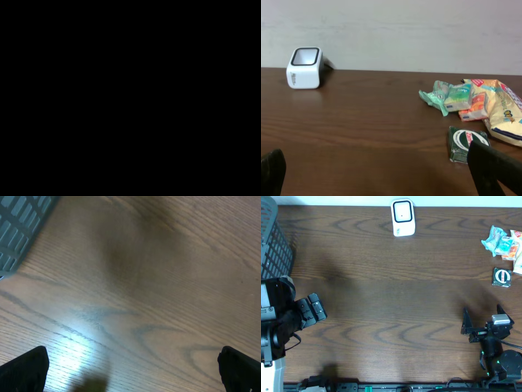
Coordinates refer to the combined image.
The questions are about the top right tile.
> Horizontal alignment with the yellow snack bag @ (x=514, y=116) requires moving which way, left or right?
Right.
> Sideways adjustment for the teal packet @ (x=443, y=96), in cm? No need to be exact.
Right: 16 cm.
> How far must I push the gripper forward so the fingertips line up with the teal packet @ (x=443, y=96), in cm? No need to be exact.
31 cm.
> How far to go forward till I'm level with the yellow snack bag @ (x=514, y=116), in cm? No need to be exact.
20 cm.
